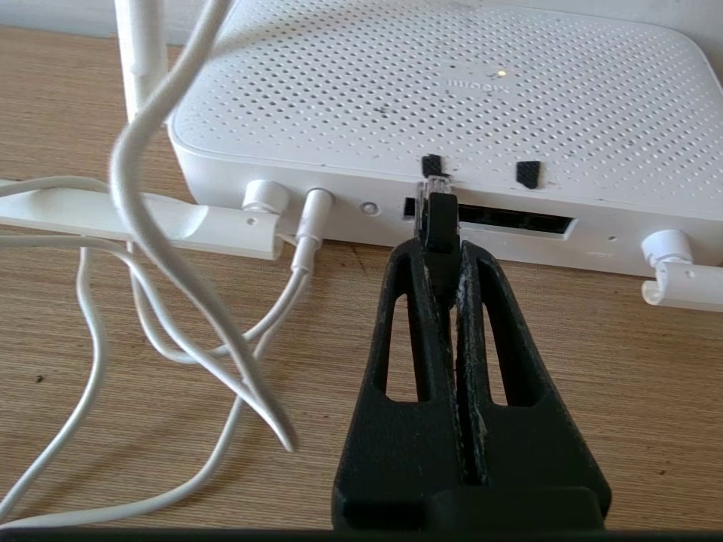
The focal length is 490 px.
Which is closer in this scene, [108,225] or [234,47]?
[108,225]

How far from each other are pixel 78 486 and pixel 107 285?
0.067 m

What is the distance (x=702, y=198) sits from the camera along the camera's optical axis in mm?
156

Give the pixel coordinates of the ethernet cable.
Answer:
[438,219]

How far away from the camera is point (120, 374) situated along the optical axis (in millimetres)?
157

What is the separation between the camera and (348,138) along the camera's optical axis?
0.544 ft

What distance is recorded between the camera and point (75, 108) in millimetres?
232

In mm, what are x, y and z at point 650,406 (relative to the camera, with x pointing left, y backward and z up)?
(-95, -151, -45)

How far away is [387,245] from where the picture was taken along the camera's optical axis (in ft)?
0.607

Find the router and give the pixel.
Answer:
(473, 106)

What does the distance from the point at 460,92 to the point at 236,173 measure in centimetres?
8.8

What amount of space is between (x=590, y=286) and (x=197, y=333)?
0.468ft

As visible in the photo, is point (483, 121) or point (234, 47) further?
point (234, 47)

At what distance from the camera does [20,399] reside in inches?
5.97

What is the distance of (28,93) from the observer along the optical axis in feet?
0.781

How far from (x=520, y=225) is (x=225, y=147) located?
10.4cm

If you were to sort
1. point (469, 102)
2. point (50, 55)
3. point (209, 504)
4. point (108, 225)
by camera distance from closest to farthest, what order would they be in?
point (209, 504) < point (108, 225) < point (469, 102) < point (50, 55)

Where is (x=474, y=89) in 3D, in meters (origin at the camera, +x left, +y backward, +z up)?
(-0.043, -0.184, 0.069)

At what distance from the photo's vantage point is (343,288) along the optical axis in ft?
0.578
